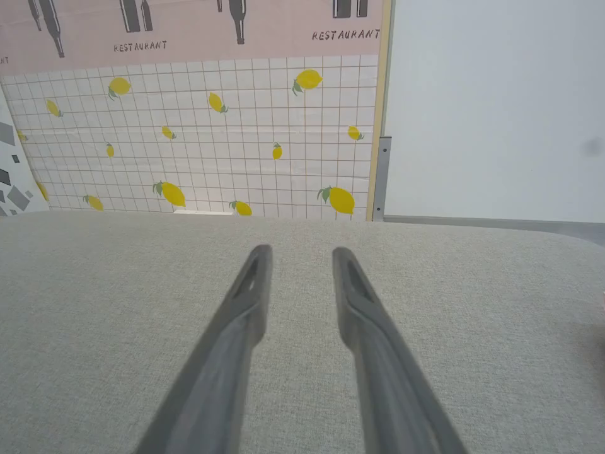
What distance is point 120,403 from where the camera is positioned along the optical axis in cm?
21.9

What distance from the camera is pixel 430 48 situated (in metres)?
0.88

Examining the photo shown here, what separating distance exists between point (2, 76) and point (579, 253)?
5.164ft

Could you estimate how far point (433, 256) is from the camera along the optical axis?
38.5cm

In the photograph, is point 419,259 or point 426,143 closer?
point 419,259

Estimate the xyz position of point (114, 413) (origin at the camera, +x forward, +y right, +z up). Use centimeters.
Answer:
(21.3, -13.4, -13.3)

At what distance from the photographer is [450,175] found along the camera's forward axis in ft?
3.42

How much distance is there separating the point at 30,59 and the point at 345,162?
105.3cm

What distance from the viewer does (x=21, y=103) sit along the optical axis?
3.280 feet

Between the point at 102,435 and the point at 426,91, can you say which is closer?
the point at 102,435

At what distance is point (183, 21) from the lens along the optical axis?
2.711 feet

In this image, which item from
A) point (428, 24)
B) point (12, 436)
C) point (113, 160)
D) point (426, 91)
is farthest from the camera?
point (113, 160)

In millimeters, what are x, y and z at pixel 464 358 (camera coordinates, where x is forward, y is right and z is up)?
(248, 127, -103)

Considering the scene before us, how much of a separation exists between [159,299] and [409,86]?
922 millimetres

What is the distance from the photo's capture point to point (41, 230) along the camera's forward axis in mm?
477

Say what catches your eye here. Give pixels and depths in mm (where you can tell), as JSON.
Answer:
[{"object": "pink band", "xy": [190, 31]}, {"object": "blank white wall", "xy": [529, 113], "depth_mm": 926}]

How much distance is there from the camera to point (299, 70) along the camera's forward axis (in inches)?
33.20

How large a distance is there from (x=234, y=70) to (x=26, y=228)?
640 mm
